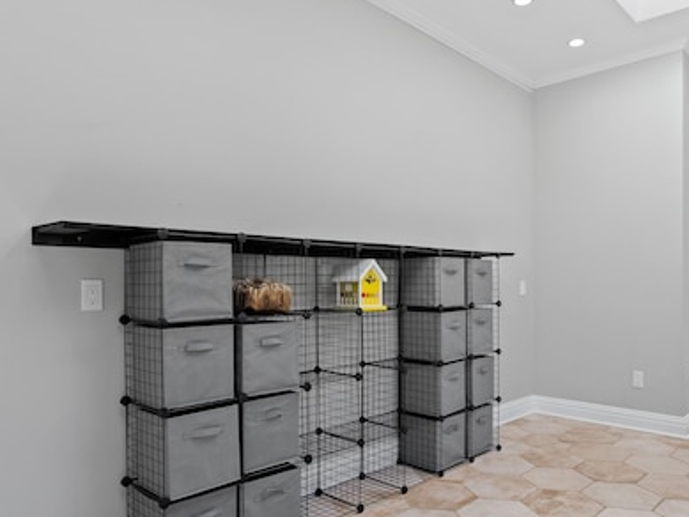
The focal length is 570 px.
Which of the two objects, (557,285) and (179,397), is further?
(557,285)

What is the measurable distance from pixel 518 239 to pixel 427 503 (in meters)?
2.32

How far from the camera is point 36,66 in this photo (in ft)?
6.96

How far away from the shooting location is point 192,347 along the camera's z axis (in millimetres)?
2016

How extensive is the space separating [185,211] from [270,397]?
0.85 metres

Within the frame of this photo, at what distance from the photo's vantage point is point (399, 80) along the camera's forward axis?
342cm

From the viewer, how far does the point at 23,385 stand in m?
2.02

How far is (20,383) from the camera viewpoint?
6.62 ft

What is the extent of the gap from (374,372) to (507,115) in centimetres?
232

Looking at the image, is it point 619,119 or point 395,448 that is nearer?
point 395,448

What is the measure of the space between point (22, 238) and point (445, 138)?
250 centimetres

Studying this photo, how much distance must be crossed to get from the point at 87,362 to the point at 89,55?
1.11 m

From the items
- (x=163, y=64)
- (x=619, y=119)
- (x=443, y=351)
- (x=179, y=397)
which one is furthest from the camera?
(x=619, y=119)

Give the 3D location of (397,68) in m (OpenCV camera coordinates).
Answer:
(0.33, -1.12, 3.42)

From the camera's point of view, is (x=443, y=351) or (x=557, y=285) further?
(x=557, y=285)

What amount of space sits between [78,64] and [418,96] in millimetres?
1956

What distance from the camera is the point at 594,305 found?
4028mm

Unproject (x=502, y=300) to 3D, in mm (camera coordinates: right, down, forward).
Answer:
(1169, 308, 4053)

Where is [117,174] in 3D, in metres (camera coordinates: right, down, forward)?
(-0.84, -0.31, 2.28)

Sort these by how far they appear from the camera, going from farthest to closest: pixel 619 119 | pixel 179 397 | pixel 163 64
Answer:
pixel 619 119 → pixel 163 64 → pixel 179 397

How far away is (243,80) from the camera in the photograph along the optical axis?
2.68 m

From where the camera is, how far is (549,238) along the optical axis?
4333 mm

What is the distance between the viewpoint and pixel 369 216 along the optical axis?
10.4 ft
